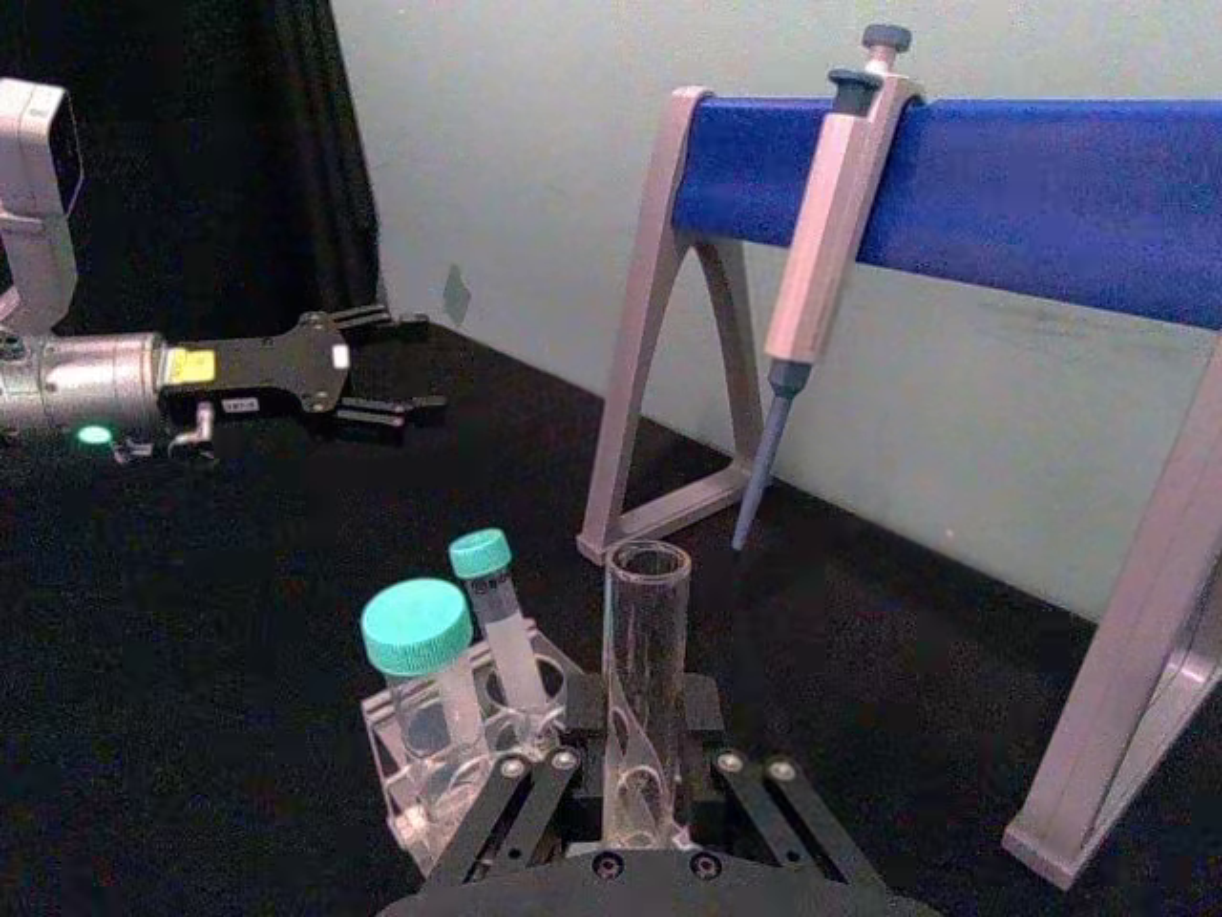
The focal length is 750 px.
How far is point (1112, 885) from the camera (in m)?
0.286
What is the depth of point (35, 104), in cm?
30.0
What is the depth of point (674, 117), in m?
0.406
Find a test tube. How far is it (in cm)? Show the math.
Position in the image: (646, 612)
Opposite edges: (606, 694), (684, 694)
Apparent size = 684 - 606 = 78 px
True size ≈ 1.5 cm
Depth = focal length · true size / apparent size = 750 · 1.5 / 78 = 14.4 cm
